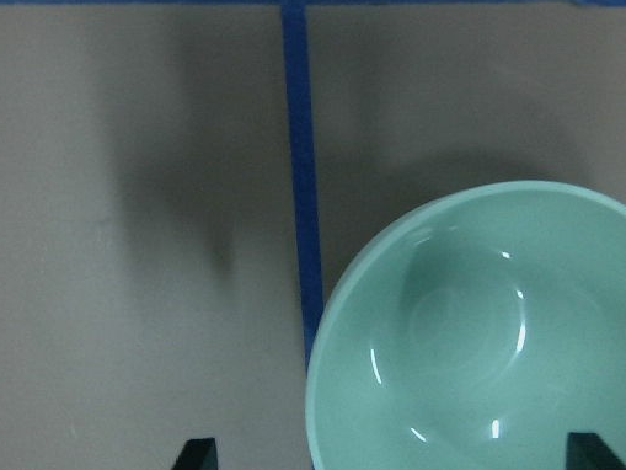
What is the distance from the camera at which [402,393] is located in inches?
9.88

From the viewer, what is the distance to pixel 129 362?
249 mm

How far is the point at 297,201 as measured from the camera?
242mm

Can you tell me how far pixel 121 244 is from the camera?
0.239 metres

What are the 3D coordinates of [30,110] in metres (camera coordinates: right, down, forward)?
(-0.108, -0.048, 0.225)

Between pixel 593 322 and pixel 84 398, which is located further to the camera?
pixel 84 398

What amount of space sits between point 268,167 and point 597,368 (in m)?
0.159

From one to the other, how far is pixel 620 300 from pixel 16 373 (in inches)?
9.70

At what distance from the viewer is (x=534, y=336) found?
0.247 m

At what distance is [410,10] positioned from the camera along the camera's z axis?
0.761 ft

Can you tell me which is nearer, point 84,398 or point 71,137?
point 71,137

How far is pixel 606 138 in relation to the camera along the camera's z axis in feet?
0.826

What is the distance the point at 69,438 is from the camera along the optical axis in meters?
0.252

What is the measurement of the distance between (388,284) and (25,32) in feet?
0.561

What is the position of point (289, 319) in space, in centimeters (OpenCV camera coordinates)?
(-1.0, 3.7, 25.2)

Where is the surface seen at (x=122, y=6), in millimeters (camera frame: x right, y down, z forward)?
(-72, -86, 221)

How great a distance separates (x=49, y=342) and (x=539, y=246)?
20.6 centimetres

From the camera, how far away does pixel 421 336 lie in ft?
0.822

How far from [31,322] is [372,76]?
6.82 inches
